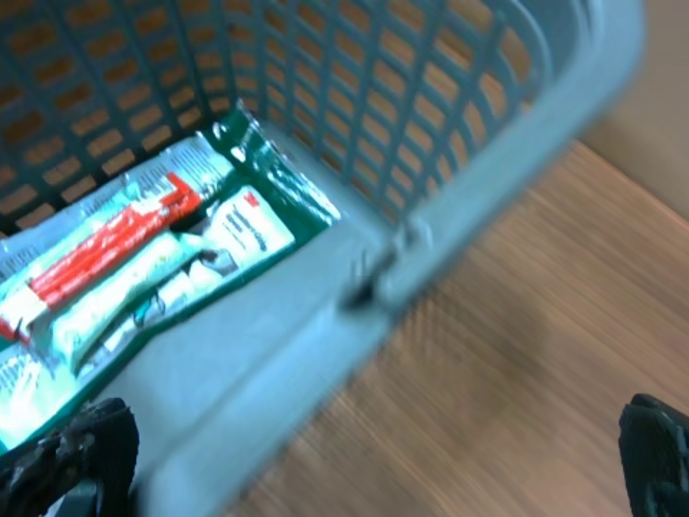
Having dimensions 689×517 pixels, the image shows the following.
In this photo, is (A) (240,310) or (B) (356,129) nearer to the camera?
(B) (356,129)

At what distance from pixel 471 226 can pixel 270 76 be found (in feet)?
0.977

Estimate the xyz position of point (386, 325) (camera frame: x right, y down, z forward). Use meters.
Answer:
(0.010, 0.016, 0.111)

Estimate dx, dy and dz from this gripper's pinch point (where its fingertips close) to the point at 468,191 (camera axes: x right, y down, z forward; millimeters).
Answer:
(27, -52, 27)

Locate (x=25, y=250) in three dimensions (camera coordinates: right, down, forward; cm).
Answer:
(-22.0, -0.5, 33.7)

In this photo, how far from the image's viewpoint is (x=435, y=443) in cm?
36.4

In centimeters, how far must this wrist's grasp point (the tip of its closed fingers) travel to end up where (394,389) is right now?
29.6

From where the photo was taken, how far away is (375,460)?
358mm

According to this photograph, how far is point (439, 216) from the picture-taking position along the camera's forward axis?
0.118m

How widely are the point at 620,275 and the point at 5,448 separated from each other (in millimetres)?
510

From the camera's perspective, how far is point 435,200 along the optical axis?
121 mm

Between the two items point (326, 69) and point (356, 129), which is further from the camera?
point (356, 129)

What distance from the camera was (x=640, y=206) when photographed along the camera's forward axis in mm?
464

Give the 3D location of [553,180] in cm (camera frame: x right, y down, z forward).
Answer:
(21.9, -8.2, 47.2)

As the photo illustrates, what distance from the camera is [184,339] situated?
0.352 metres

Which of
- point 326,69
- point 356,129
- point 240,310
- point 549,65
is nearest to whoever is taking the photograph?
point 549,65

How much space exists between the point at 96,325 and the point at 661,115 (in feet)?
1.671

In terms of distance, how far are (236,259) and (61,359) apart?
132mm

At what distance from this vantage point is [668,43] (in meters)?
0.377

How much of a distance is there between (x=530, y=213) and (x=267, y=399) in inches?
16.25

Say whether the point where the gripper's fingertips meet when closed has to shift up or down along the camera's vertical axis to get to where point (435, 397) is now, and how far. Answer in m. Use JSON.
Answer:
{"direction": "down", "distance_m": 0.080}

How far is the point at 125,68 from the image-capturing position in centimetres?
33.4

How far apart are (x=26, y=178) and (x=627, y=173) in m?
0.550

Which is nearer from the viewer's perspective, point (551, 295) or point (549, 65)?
point (549, 65)

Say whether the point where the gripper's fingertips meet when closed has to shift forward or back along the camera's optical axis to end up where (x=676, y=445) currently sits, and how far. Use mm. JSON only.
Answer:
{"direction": "back", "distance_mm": 23}

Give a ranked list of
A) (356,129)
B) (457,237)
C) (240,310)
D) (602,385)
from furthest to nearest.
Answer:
(602,385) → (240,310) → (356,129) → (457,237)

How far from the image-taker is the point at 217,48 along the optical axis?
0.365m
